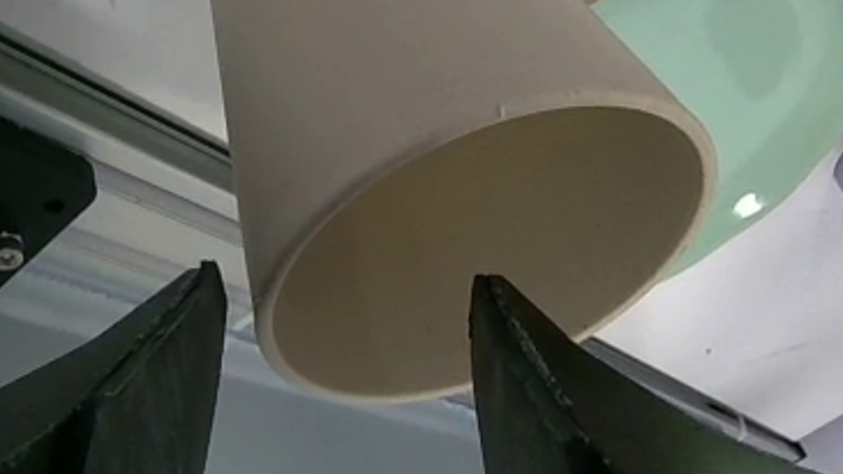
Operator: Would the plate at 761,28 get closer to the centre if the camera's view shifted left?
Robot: no
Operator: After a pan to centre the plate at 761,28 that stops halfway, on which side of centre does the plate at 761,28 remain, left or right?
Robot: right
